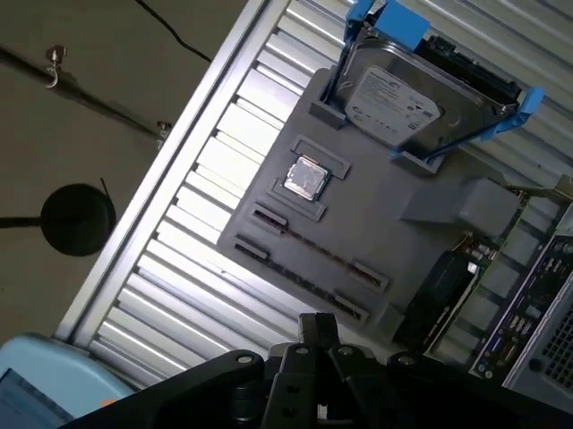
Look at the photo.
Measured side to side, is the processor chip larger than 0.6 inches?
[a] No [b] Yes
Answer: [b]
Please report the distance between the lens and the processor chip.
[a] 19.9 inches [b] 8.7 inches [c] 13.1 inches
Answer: [c]
